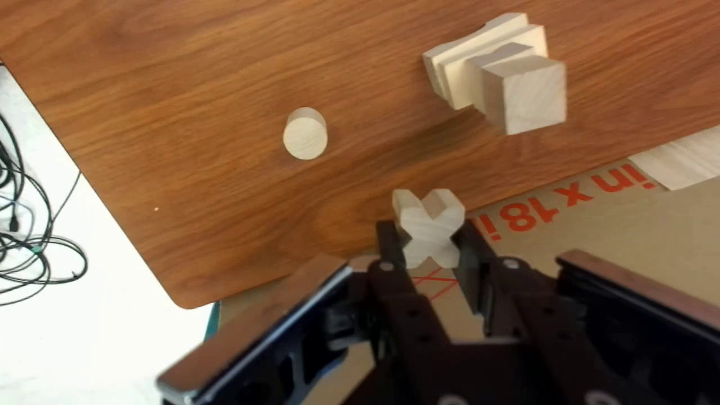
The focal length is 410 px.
<question>i need the depth for point (239, 215)
a: 52.9 centimeters
b: 85.5 centimeters
c: 32.8 centimeters
d: 138.2 centimeters</question>
<answer>c: 32.8 centimeters</answer>
<question>i need the depth for the pale wooden flower-shaped block near (430, 228)
a: 16.2 centimeters
b: 29.9 centimeters
c: 8.7 centimeters</question>
<answer>a: 16.2 centimeters</answer>
<question>i need the depth for point (158, 181)
a: 47.9 centimeters
b: 31.0 centimeters</question>
<answer>b: 31.0 centimeters</answer>
<question>i need the depth for point (605, 32)
a: 28.5 centimeters
b: 55.0 centimeters</question>
<answer>a: 28.5 centimeters</answer>
